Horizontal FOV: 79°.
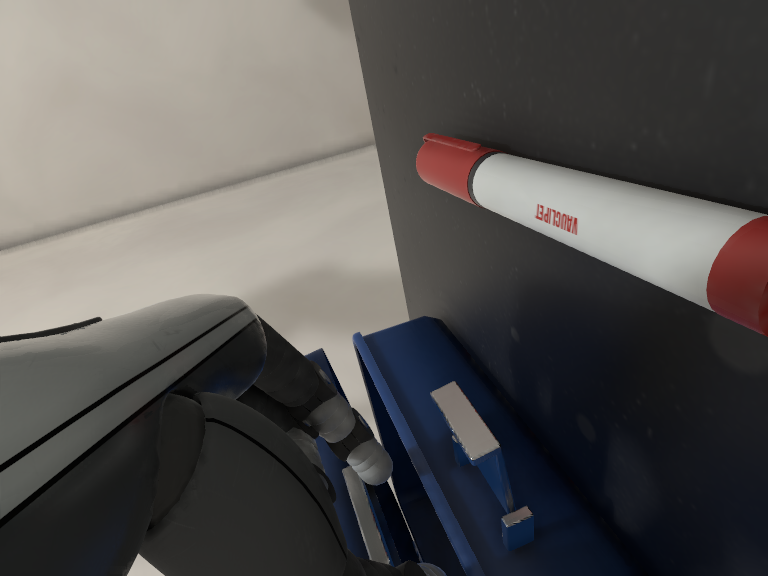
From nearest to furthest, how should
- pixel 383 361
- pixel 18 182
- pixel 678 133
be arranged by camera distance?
1. pixel 678 133
2. pixel 383 361
3. pixel 18 182

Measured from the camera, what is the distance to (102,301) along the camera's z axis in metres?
0.853

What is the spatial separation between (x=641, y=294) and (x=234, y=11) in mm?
1274

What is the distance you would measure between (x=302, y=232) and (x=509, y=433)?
0.802 meters

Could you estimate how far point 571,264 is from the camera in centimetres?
13.6

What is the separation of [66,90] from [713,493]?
1366 millimetres

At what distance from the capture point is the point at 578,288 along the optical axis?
137 millimetres

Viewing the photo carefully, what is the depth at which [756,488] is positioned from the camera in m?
0.099

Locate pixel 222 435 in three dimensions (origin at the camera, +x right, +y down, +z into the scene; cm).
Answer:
(-2.7, 2.5, 7.9)

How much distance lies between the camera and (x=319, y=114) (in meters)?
1.290

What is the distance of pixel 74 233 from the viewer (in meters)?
1.200

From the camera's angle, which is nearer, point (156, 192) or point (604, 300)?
point (604, 300)

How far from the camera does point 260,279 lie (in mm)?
813

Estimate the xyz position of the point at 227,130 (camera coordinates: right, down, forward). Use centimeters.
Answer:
(-41.3, -41.5, 123.4)

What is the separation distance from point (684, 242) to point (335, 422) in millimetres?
126

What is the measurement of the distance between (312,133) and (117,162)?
1.654 feet

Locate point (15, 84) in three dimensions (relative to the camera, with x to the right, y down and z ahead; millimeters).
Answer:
(-827, -456, 1050)

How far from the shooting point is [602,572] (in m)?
0.146

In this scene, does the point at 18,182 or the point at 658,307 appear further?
the point at 18,182

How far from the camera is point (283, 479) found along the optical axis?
0.083 metres

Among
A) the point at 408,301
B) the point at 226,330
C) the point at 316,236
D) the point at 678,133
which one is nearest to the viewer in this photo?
the point at 678,133

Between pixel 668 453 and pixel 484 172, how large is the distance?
90mm
